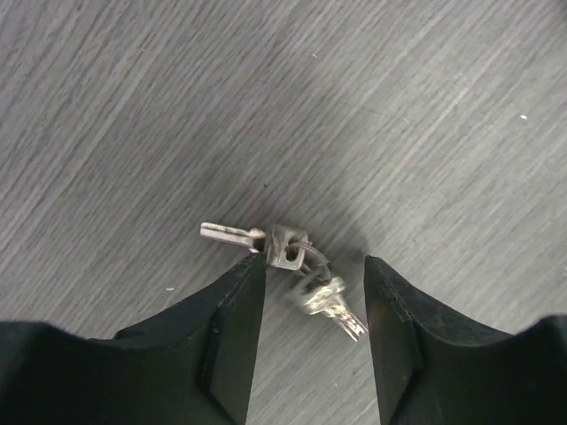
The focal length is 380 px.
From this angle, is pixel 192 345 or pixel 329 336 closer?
pixel 192 345

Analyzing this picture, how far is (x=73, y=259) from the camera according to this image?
155 mm

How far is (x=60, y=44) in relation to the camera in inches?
5.25

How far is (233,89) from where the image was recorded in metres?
0.137

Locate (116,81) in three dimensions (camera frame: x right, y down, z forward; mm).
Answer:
(-57, -45, 136)

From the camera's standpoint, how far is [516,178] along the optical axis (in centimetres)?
14.4

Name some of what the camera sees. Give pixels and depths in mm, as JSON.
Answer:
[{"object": "grey wood-grain table", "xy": [120, 106], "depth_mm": 139}]

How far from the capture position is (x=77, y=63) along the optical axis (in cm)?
13.5

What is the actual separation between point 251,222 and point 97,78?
7.3cm

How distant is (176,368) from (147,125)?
0.340 ft

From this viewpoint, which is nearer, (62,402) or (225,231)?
(62,402)

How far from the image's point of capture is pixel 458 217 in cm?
14.9

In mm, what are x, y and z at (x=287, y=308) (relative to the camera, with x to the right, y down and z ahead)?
(2, 40, 161)

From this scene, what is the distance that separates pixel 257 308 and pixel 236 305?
0.032 metres

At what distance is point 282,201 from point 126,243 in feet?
0.204

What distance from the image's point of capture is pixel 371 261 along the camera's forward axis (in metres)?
0.130

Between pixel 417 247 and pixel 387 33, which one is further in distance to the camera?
pixel 417 247

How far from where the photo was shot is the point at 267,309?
0.161m
